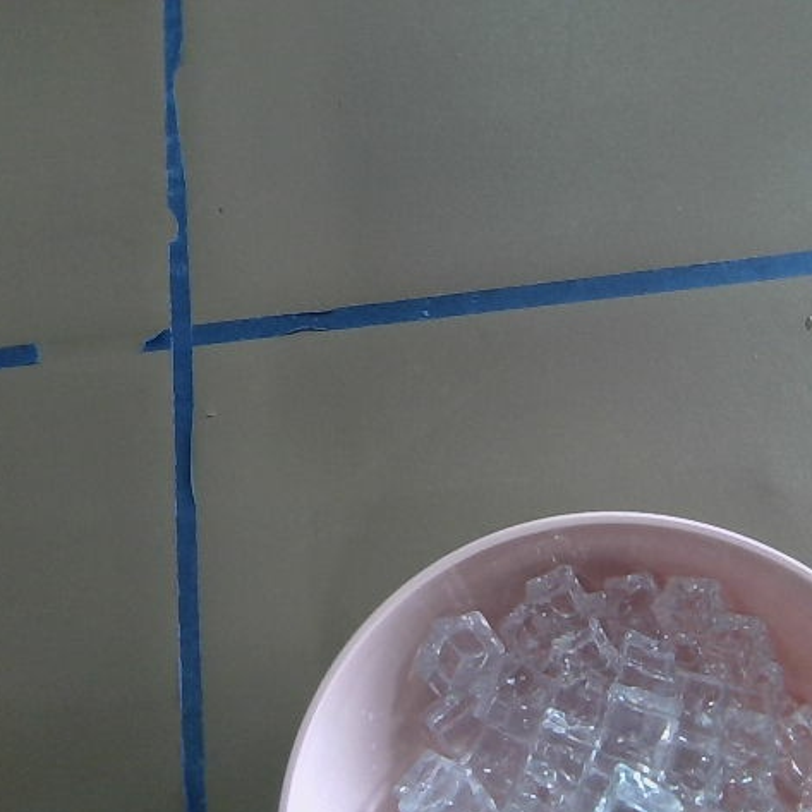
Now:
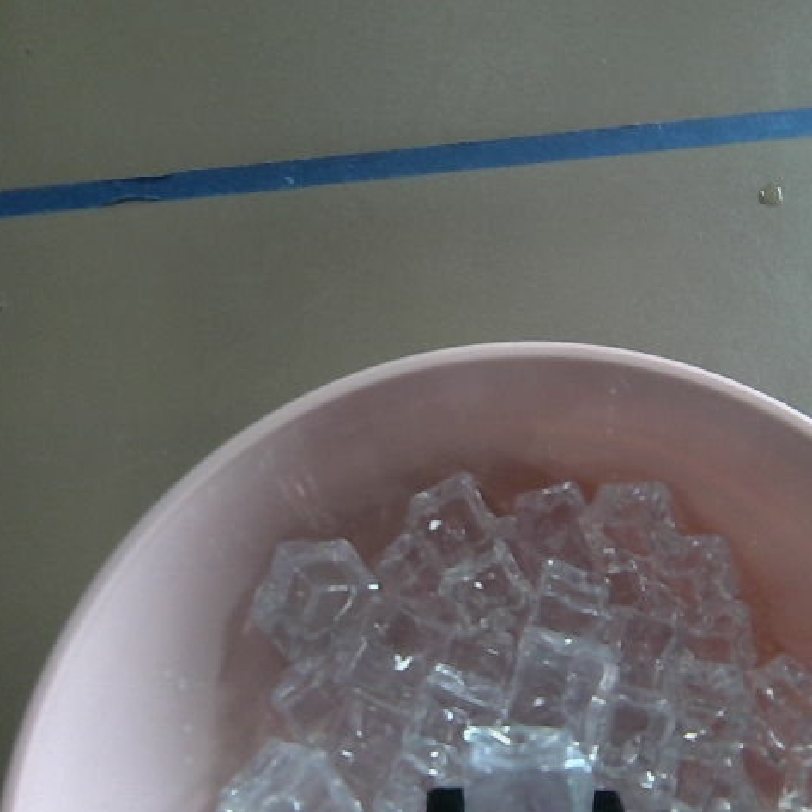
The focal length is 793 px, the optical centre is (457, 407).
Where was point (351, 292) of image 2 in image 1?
[474, 404]
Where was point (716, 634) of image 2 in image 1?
[754, 691]
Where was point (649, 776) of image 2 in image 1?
[701, 796]
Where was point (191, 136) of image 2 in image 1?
[347, 278]
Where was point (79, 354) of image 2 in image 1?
[271, 452]
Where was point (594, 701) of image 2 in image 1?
[662, 739]
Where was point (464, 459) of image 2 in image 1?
[568, 557]
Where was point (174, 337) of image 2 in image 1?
[340, 439]
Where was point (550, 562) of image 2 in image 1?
[630, 634]
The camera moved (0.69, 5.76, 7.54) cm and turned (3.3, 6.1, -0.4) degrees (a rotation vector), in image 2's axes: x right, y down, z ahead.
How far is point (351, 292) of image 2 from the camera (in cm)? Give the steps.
In image 1: (474, 404)
Lens distortion: small
Corrected for the turn = (474, 404) rotated by (-3.3, -6.1, 0.4) degrees = (389, 450)
Disparity in y = 450 - 292 = 158 px
Pixels from centre = 450 - 407 = 43 px
Depth = (focal length × move down - pixels from centre × move ahead) / disparity = (793 × 5.76 - 43 × 7.54) / 158 = (4567.68 - 324.22) / 158 = 4243.46 / 158 = 26.9 cm
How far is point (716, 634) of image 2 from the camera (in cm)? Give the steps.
In image 1: (754, 691)
Lens distortion: small
Corrected for the turn = (754, 691) rotated by (-3.3, -6.1, 0.4) degrees = (664, 735)
Disparity in y = 735 - 634 = 101 px
Pixels from centre = 735 - 407 = 328 px
Depth = (focal length × move down - pixels from centre × move ahead) / disparity = (793 × 5.76 - 328 × 7.54) / 101 = (4567.68 - 2473.12) / 101 = 2094.56 / 101 = 20.7 cm
